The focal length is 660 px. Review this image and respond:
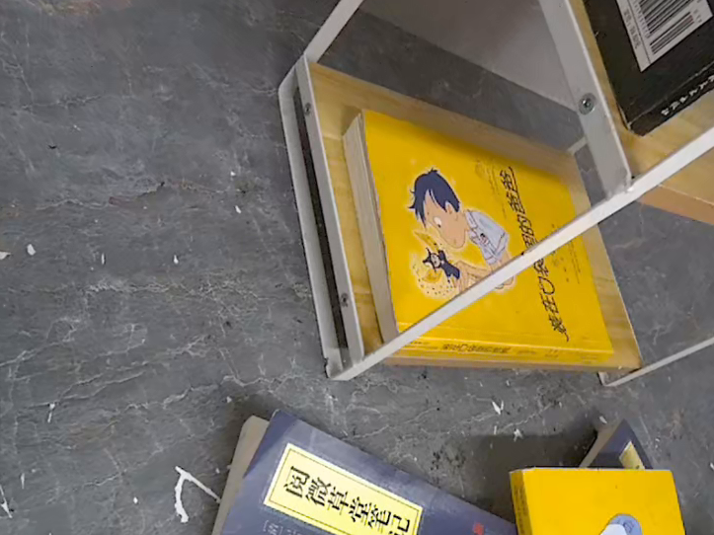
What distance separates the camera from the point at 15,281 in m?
0.319

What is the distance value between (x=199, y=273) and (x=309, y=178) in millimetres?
114

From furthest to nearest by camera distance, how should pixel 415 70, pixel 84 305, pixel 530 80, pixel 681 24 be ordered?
pixel 530 80
pixel 415 70
pixel 84 305
pixel 681 24

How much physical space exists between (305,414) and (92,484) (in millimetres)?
123

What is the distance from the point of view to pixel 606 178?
10.39 inches

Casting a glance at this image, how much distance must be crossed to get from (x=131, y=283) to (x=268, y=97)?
179 mm

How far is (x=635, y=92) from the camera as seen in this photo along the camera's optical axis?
10.88 inches

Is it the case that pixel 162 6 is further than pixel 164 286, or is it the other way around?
pixel 162 6

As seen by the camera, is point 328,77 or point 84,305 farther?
point 328,77

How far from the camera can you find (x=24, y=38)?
0.385 m

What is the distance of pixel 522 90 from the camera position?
71.3 centimetres

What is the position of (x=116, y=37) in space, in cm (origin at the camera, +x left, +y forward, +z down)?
(14.5, 42.2, -12.7)

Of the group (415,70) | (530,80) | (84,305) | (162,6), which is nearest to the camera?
(84,305)

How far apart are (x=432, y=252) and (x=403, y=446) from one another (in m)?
0.116

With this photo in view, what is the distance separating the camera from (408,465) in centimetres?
40.3

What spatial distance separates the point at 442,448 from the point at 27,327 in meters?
0.254

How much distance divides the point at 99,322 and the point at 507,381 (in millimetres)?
294

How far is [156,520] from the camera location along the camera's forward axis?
30.2 centimetres

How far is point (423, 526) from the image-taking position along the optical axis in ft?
1.156

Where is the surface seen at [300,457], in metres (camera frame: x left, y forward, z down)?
(0.028, 0.327, 0.090)

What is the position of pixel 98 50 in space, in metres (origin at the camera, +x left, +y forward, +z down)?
(0.151, 0.411, -0.116)

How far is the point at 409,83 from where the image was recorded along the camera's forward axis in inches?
23.28

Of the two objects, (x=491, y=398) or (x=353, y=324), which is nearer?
(x=353, y=324)
